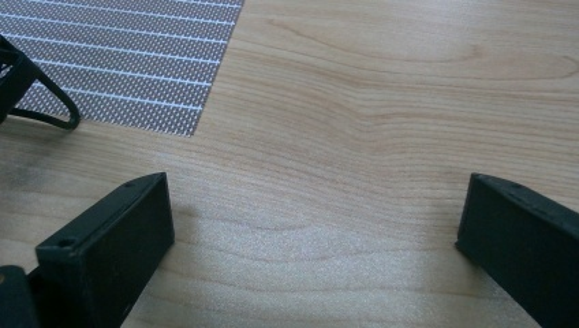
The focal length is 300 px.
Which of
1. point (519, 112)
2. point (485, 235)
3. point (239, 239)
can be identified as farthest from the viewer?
point (519, 112)

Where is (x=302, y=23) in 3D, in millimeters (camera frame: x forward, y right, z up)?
(142, 7, 67)

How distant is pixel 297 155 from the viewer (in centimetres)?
11.1

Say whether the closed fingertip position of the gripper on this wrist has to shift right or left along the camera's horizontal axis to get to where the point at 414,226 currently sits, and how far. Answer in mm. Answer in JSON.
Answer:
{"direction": "right", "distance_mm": 33}

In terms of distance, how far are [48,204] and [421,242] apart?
127 mm

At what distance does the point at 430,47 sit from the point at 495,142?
0.172 ft

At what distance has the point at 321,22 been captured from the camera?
0.467ft

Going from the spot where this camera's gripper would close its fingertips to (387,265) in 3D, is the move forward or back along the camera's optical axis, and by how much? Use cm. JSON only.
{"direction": "back", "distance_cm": 1.9}

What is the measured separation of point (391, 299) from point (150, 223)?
0.072 meters

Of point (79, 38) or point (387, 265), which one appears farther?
point (79, 38)

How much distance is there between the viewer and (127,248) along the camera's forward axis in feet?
0.211

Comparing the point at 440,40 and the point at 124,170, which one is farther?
the point at 440,40

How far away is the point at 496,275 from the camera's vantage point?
0.238 ft

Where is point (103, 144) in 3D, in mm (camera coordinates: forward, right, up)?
(112, -71, 7)

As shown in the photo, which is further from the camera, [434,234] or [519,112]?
[519,112]

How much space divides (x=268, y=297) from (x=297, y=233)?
21mm

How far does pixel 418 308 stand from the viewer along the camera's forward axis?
0.088 m

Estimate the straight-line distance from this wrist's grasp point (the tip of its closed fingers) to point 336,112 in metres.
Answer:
0.030

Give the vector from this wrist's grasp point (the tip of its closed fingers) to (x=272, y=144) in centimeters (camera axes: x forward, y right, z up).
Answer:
(0.0, -1.5, 1.4)

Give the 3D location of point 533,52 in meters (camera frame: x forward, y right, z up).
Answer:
(0.134, 0.111, 0.050)

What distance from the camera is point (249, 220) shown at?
0.100m

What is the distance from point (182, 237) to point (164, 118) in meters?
0.049

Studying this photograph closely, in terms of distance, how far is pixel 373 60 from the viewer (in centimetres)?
13.1

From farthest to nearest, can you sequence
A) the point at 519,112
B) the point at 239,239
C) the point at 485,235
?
the point at 519,112 → the point at 239,239 → the point at 485,235

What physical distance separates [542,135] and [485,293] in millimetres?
68

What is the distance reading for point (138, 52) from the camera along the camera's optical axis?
0.438 ft

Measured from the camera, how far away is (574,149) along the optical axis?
112 millimetres
